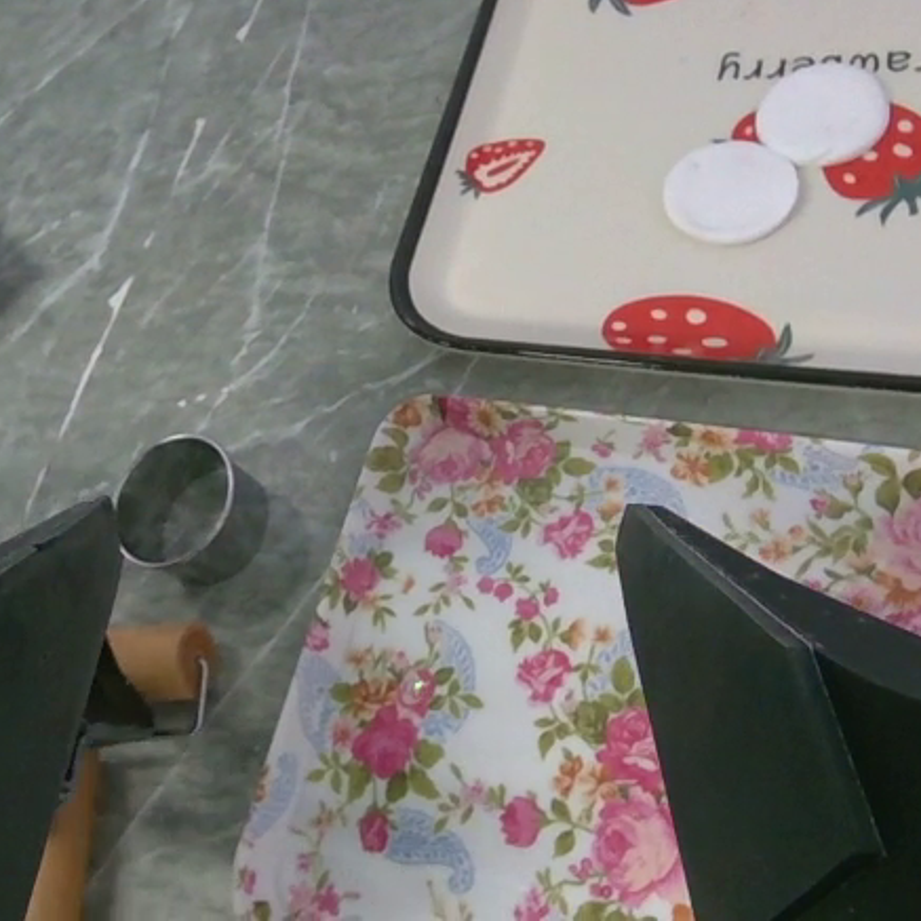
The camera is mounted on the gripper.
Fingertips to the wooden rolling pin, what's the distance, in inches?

The wooden rolling pin lies roughly 9.7 inches from the fingertips.

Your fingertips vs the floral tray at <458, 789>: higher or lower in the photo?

In the photo, the fingertips appear higher than the floral tray at <458, 789>.

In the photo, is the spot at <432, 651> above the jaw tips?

No.

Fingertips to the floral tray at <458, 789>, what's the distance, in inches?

The floral tray at <458, 789> lies roughly 8.3 inches from the fingertips.

